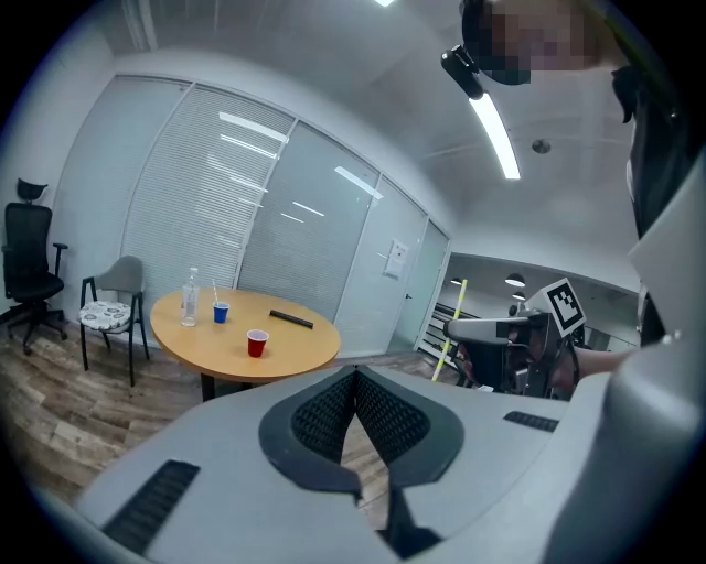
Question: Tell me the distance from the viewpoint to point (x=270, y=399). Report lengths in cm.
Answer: ~6.5 cm.

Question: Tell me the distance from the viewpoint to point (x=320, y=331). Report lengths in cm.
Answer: ~93.4 cm.

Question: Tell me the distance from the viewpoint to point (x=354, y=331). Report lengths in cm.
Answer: ~211.3 cm.

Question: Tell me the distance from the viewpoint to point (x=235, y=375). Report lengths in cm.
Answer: ~38.6 cm.

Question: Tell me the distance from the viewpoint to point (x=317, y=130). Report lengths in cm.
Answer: ~129.5 cm.

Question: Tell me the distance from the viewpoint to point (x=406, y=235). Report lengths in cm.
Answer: ~225.3 cm.

